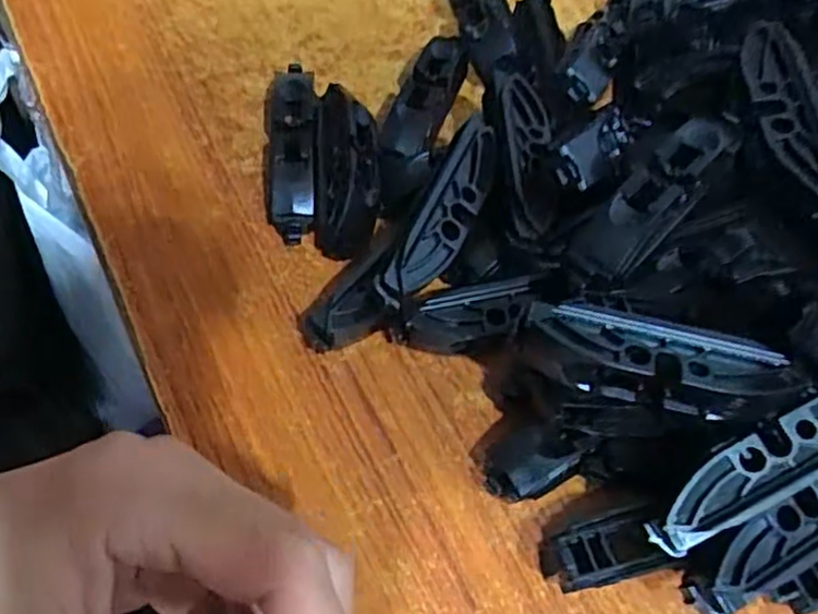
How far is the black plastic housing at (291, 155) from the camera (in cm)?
28.6
